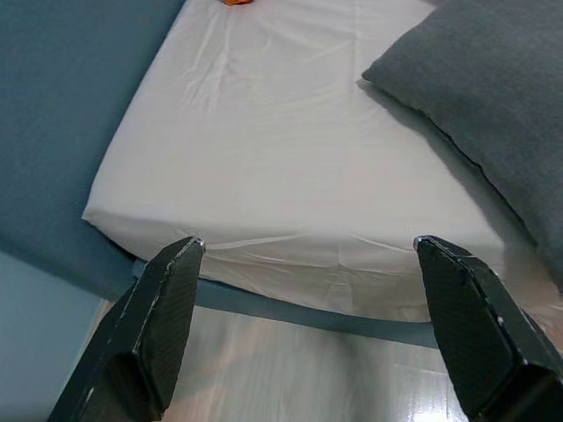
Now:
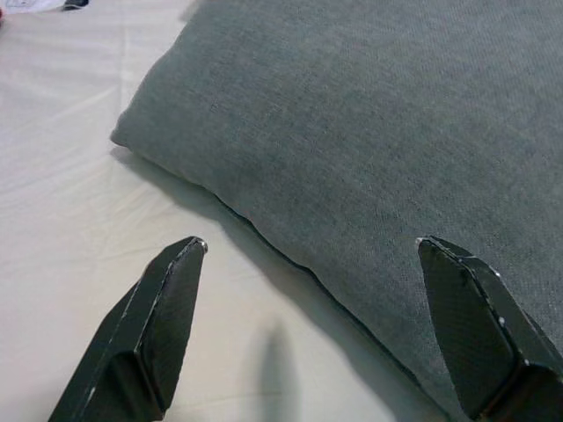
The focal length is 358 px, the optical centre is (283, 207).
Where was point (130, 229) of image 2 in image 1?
[366, 132]
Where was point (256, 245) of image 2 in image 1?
[443, 152]
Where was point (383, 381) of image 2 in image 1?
[506, 229]
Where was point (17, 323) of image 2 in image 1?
[307, 167]
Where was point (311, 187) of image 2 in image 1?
[498, 118]
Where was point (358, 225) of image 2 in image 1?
[520, 140]
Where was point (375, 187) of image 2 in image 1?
[535, 121]
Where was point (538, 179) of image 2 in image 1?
out of view
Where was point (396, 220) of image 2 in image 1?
[542, 138]
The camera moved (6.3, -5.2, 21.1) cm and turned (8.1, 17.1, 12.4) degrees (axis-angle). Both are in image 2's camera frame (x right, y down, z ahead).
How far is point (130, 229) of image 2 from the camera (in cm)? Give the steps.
In image 1: (366, 132)
Lens distortion: small
With the camera's turn undone = (366, 132) rotated by (-8.1, -17.1, -12.4) degrees = (246, 180)
Shift in x = 246 - 130 = 116 px
Pixels from centre = 246 - 283 = -37 px
Depth = (focal length × move right - pixels from centre × move ahead) / shift = (358 × 6.3 - (-37) × 21.1) / 116 = (2255.4 - (-780.7)) / 116 = 3036.1 / 116 = 26.2 cm
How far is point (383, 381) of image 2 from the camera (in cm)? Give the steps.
In image 1: (506, 229)
Lens distortion: small
With the camera's turn undone = (506, 229) rotated by (-8.1, -17.1, -12.4) degrees = (384, 242)
Shift in y = 242 - 381 = -139 px
Pixels from centre = 242 - 207 = 35 px
Depth = (focal length × move down - pixels from centre × move ahead) / shift = (358 × (-5.2) - 35 × 21.1) / (-139) = (-1861.6 - 738.5) / (-139) = -2600.1 / (-139) = 18.7 cm
